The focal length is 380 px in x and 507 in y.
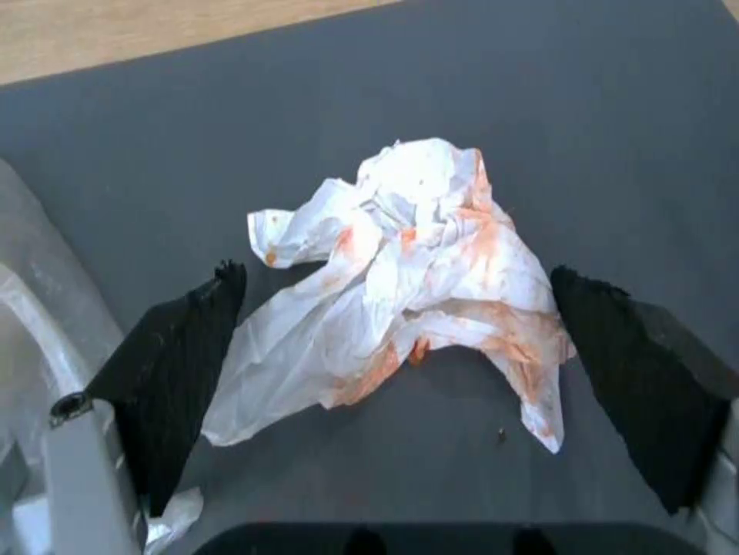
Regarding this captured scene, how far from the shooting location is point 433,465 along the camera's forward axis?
105 mm

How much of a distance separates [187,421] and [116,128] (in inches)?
4.11

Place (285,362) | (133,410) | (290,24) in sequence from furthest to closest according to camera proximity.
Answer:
(290,24), (285,362), (133,410)

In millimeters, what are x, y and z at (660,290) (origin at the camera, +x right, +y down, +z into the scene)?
(98, 3, 127)

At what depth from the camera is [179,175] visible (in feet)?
0.447

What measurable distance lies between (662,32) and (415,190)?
0.148 meters

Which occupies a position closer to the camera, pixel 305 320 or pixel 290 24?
pixel 305 320

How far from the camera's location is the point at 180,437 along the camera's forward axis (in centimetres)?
8.4

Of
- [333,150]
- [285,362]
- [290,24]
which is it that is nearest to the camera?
[285,362]

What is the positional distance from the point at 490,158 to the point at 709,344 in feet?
0.277

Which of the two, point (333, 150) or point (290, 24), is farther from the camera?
point (290, 24)

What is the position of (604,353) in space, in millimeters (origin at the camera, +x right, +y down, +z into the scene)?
(60, 15, 96)

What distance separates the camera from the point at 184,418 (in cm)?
8.6

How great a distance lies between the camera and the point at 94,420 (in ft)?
0.212

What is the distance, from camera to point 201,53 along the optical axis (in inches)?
6.22

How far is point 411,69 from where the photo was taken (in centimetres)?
15.7

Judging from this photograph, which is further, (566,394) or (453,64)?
(453,64)

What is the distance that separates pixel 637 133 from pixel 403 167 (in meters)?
0.106

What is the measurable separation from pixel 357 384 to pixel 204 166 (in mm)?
84

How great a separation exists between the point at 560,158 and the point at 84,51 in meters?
0.199

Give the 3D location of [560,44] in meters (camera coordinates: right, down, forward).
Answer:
(0.084, -0.077, 0.165)

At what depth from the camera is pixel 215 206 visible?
13.2 centimetres

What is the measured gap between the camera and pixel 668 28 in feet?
0.562
